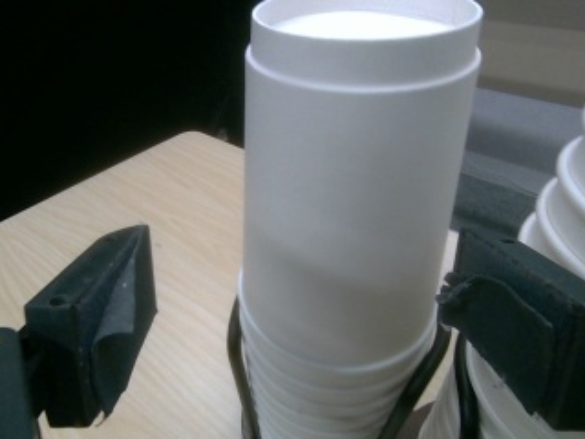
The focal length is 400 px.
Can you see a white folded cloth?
no
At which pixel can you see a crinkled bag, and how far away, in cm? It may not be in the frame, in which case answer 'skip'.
skip
